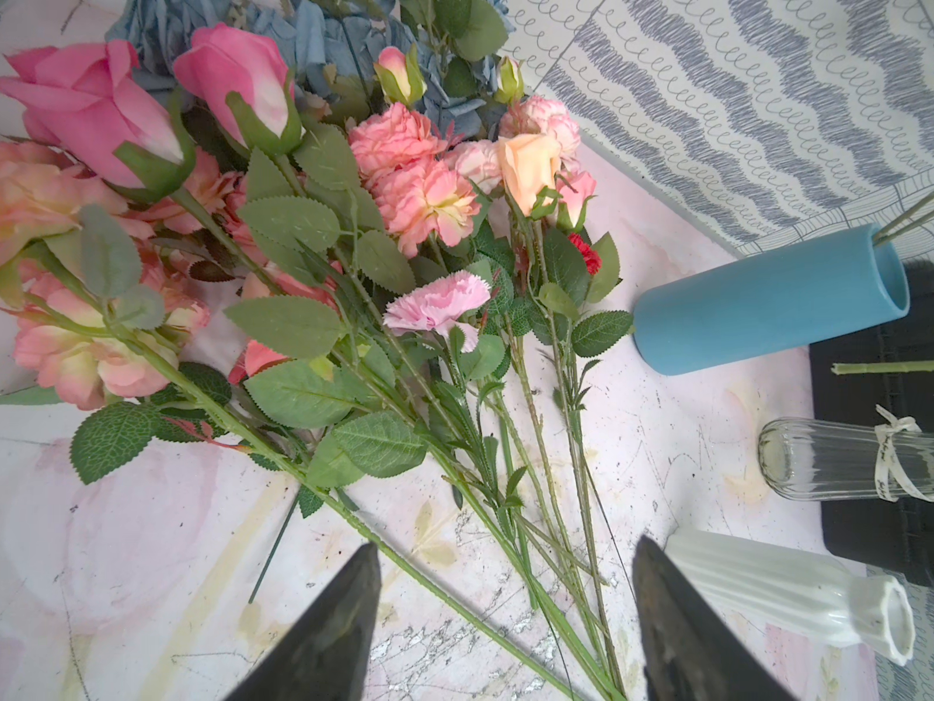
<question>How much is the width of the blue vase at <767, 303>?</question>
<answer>~0.083 m</answer>
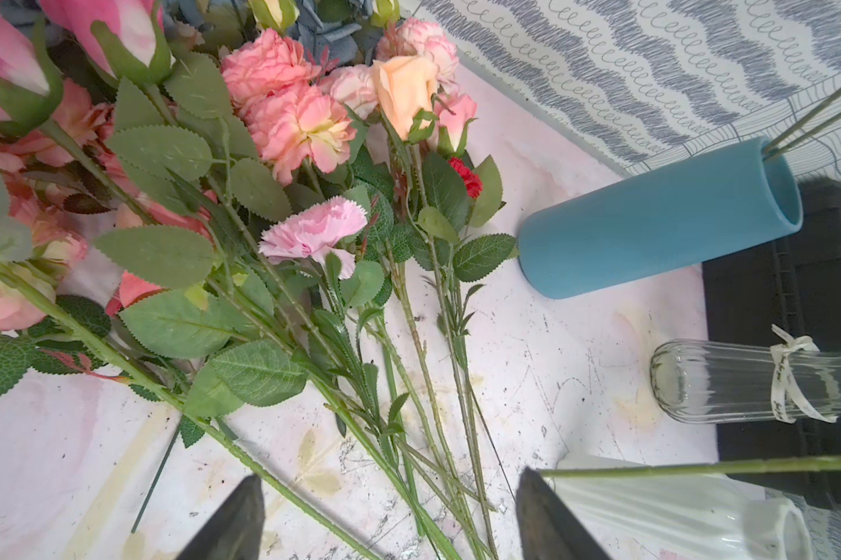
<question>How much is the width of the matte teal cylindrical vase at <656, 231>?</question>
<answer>~0.082 m</answer>
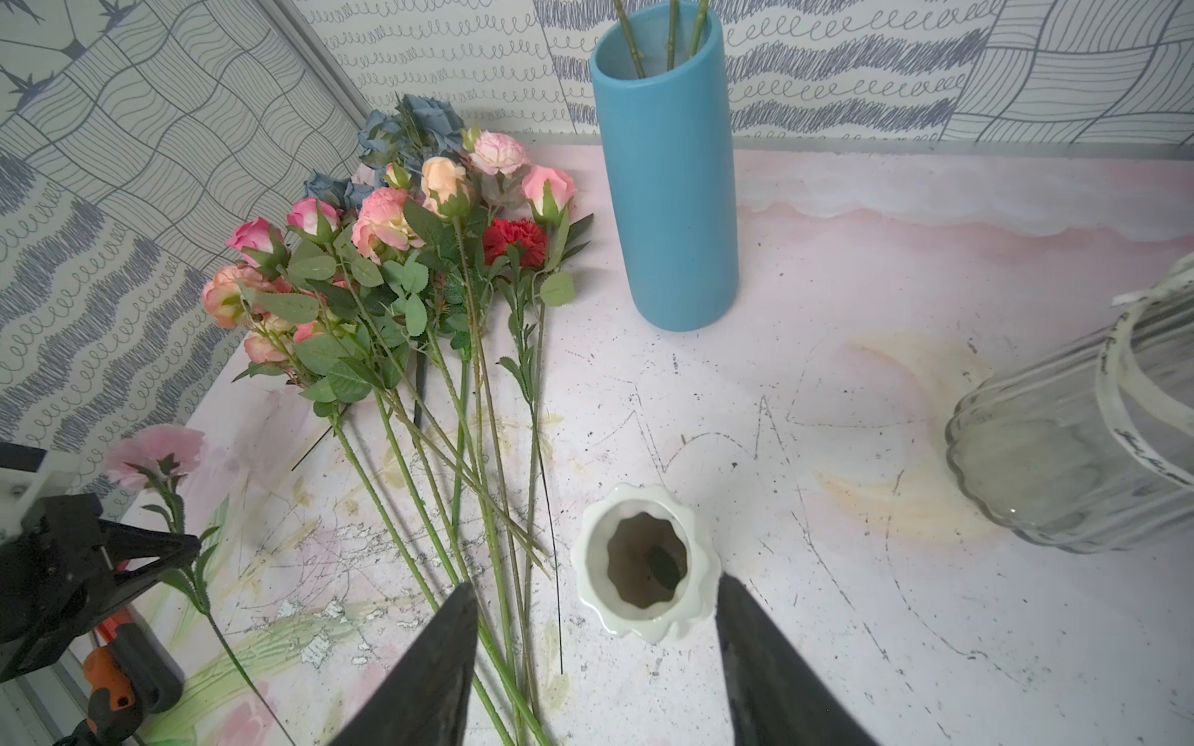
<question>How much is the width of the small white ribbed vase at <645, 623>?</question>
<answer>~0.050 m</answer>
